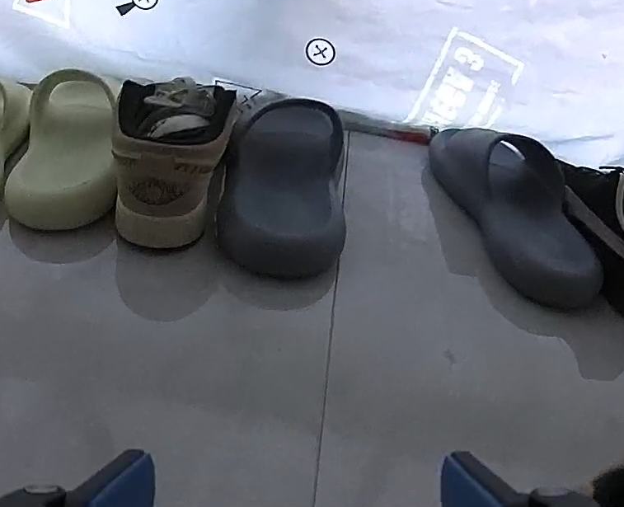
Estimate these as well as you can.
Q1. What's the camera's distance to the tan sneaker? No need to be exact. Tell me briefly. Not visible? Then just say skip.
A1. Somewhere near 0.43 metres.

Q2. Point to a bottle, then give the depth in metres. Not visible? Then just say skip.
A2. skip

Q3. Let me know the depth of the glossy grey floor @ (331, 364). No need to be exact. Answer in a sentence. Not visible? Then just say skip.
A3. It's 0.39 metres away.

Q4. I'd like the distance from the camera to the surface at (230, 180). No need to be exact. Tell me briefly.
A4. 0.50 metres from the camera.

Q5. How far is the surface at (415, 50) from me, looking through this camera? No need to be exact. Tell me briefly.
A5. Roughly 0.60 metres.

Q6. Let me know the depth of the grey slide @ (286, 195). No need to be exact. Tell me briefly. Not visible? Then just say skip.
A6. Looks like 0.49 metres.

